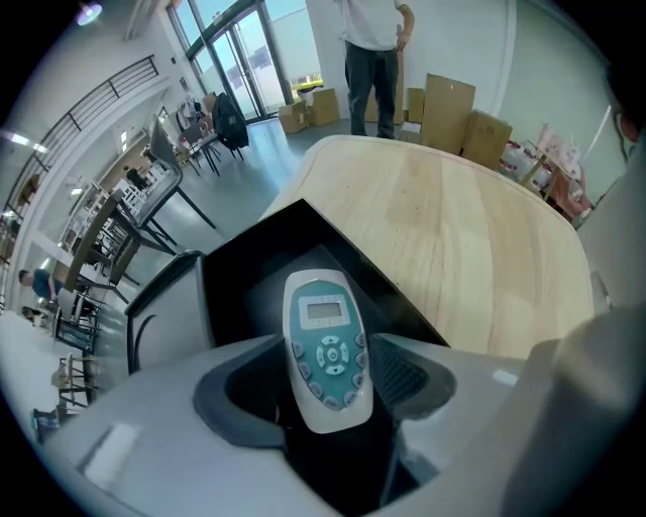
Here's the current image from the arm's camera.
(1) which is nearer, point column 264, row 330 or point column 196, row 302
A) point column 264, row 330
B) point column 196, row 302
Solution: B)
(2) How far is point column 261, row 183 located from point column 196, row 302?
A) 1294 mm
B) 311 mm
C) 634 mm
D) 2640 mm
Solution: A)
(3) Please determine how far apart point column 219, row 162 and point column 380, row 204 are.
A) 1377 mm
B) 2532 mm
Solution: B)
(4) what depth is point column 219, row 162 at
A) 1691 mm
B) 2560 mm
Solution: A)
